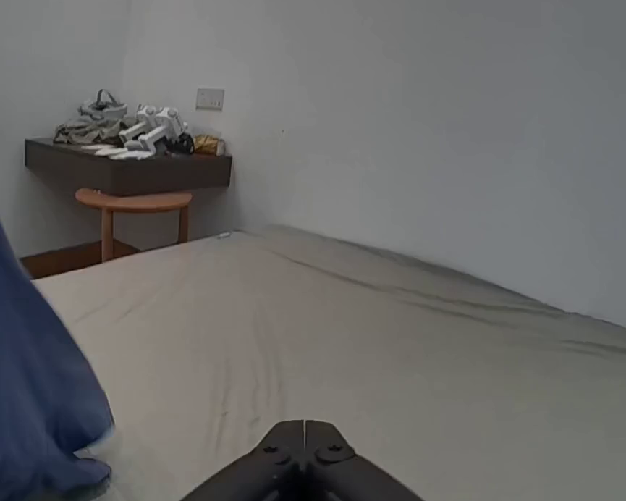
What's the distance to point (12, 116) from the camera position?
=> 1.62m
Depth reading at point (188, 95)?
=> 1.85m
Determine whether point (519, 271) is positioned at a distance of less than 2m from the camera. (yes/no)
=> Yes
Tell me how far into the scene point (442, 9) sits, measured from the camera.
=> 1.21m
2m: is point (212, 277) farther than that from the camera? (yes/no)
=> No
Report the point-to-point distance between point (553, 303) and point (188, 95).
=> 1.80m
